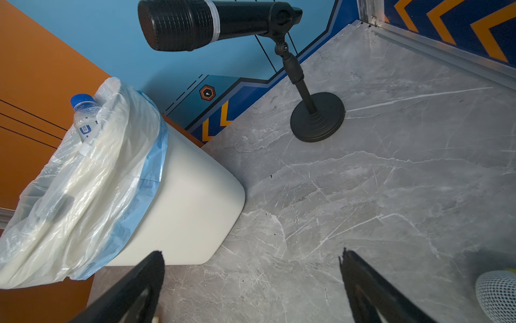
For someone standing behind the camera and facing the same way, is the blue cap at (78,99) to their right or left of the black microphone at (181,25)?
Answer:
left
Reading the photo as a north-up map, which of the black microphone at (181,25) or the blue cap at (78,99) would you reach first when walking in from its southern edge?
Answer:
the blue cap
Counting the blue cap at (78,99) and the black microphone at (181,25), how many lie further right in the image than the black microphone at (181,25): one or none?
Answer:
none
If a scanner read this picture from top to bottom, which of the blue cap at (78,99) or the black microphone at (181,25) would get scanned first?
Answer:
the black microphone
